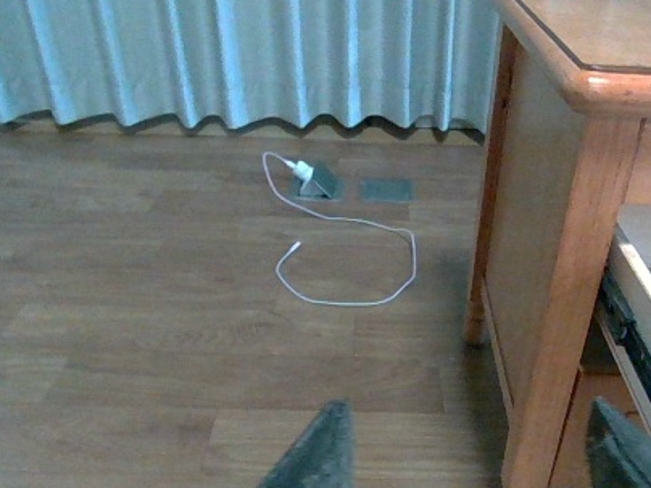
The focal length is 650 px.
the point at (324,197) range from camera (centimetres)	141.0
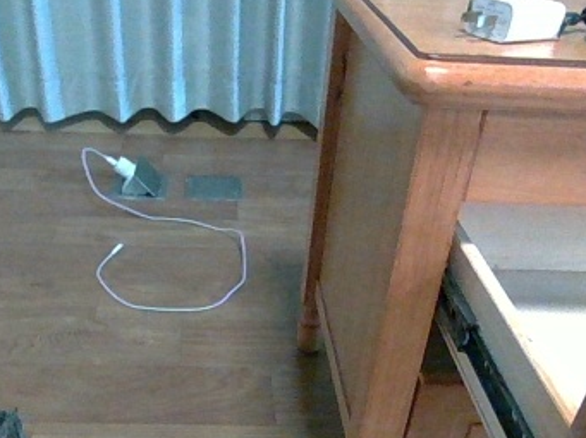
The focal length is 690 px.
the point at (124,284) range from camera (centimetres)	109.1
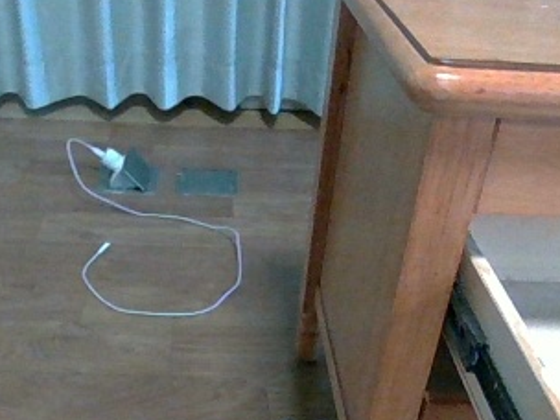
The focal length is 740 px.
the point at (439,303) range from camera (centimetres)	48.8
